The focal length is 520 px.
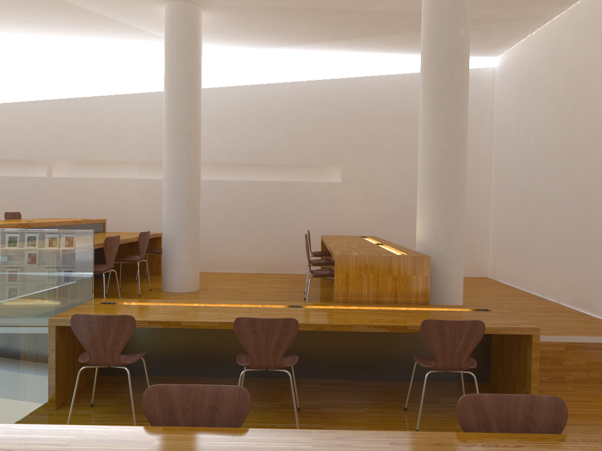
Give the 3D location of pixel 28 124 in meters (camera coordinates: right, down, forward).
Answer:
(-4.05, -1.51, 7.76)

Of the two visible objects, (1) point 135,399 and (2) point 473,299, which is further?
(2) point 473,299

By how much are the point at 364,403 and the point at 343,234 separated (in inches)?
170

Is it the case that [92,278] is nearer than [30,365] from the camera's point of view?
No

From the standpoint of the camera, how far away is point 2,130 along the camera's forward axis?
7764mm

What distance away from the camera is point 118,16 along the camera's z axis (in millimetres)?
6446

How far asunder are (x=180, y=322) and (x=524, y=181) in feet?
16.3

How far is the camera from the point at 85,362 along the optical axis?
3.14 m

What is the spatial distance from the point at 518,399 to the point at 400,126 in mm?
6282

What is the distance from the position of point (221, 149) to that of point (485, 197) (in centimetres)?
398

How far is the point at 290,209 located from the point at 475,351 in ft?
13.7

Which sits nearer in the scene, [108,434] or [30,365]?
[108,434]

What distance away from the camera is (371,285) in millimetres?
4147

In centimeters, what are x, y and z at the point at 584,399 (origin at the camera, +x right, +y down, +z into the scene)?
(205, 126, 377)

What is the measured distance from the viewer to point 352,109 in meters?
7.73

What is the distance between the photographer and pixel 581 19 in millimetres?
5290

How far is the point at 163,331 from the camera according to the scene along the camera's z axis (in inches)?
162

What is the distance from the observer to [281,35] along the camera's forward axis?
22.2ft

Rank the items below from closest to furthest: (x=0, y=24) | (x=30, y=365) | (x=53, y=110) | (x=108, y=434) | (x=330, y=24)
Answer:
1. (x=108, y=434)
2. (x=30, y=365)
3. (x=330, y=24)
4. (x=0, y=24)
5. (x=53, y=110)

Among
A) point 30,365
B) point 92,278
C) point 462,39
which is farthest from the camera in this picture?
point 462,39

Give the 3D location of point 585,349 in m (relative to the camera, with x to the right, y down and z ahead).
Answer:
(2.26, 0.98, 4.13)

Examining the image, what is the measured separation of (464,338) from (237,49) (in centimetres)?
568

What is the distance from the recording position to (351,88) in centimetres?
772
